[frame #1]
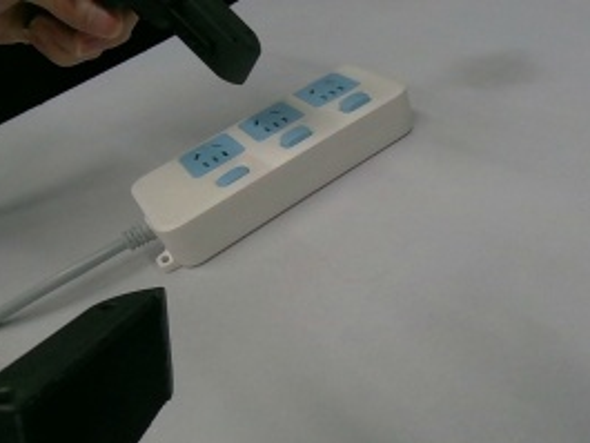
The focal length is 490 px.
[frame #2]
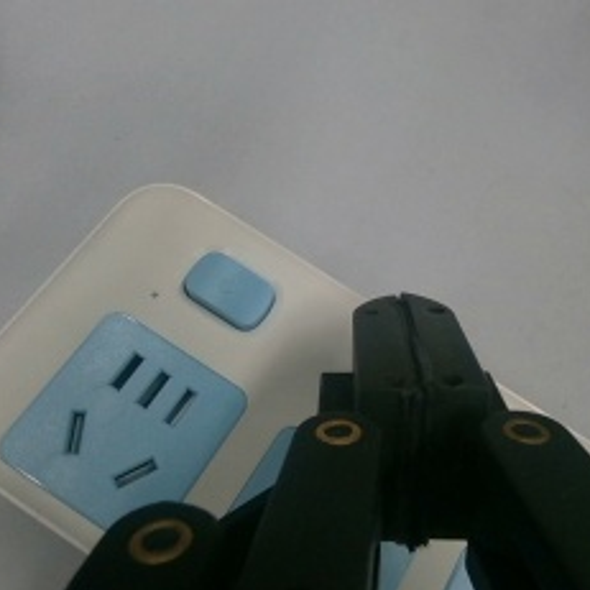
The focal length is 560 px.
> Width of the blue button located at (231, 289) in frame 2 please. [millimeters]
My estimate is 12 millimeters.
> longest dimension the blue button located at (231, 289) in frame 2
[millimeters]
Roughly 19 millimeters.
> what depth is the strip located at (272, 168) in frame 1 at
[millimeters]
The strip located at (272, 168) in frame 1 sits about 260 millimeters away.
